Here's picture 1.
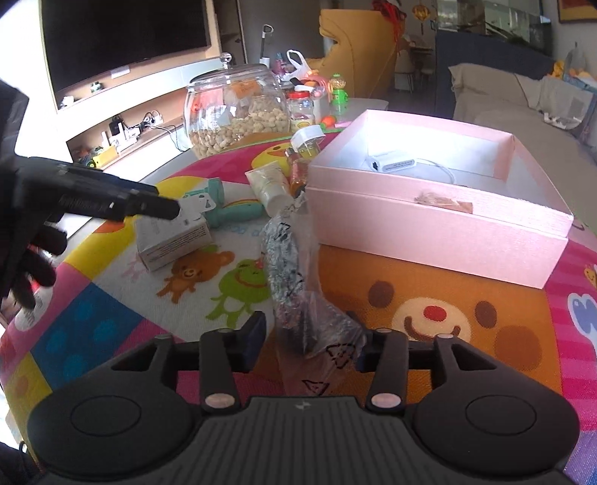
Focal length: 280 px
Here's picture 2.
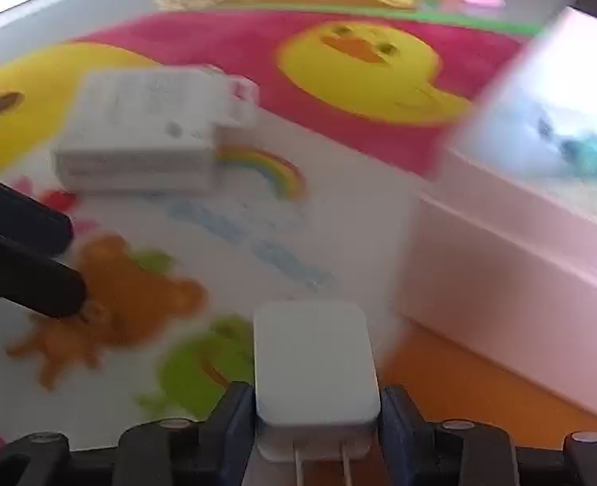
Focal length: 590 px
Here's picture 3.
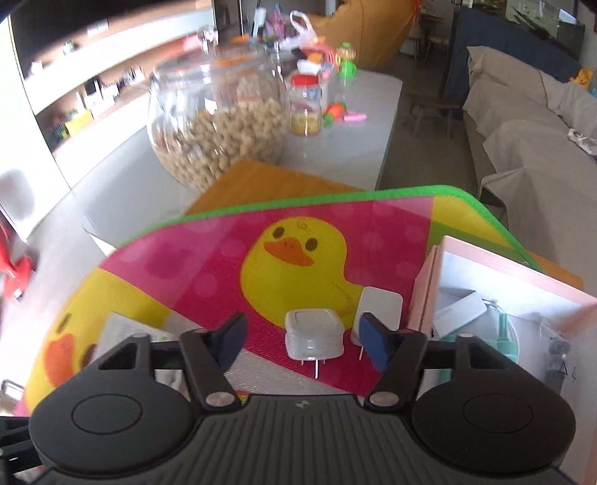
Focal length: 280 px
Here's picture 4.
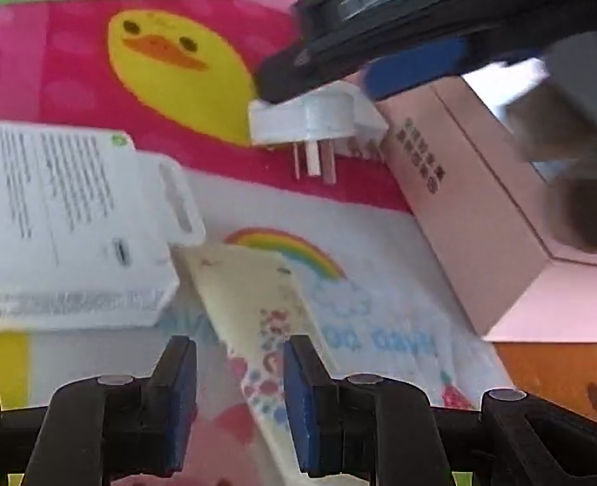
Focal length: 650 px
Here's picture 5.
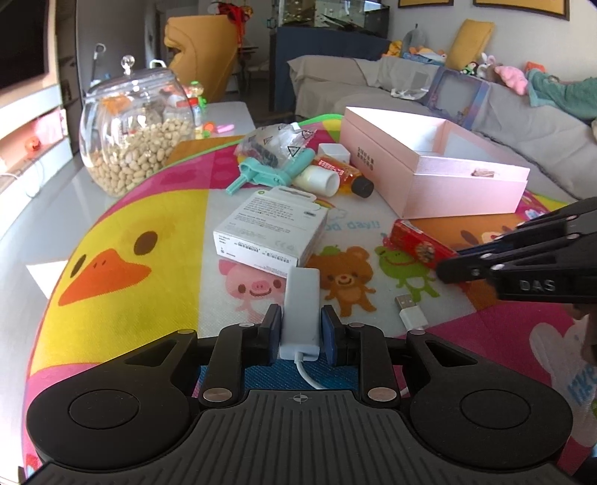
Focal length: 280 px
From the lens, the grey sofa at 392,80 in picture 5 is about 1.64 m away.
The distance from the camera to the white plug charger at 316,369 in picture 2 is 0.13 m.
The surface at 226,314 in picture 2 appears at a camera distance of 0.20 m.
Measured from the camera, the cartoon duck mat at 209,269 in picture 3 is 0.24 m away.
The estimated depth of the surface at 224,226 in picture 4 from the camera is 0.25 m.
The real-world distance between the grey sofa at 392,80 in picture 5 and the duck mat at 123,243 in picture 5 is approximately 2.01 m.
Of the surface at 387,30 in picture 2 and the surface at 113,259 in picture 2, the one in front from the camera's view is the surface at 113,259 in picture 2.
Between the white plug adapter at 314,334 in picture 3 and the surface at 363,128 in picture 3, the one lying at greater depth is the surface at 363,128 in picture 3.
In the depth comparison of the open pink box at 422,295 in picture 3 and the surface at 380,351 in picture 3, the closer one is the surface at 380,351 in picture 3.
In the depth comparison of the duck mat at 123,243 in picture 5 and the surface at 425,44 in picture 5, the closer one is the duck mat at 123,243 in picture 5.
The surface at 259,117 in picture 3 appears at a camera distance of 0.44 m.
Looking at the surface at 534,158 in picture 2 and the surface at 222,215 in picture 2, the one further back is the surface at 534,158 in picture 2.
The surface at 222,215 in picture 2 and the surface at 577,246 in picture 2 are 0.14 m apart.
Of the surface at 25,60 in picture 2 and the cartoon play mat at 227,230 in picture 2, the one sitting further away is the surface at 25,60 in picture 2.
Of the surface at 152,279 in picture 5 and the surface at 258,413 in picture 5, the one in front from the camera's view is the surface at 258,413 in picture 5.
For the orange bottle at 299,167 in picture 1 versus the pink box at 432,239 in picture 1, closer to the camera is the pink box.
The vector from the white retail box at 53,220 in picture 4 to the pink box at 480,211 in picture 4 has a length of 0.19 m.
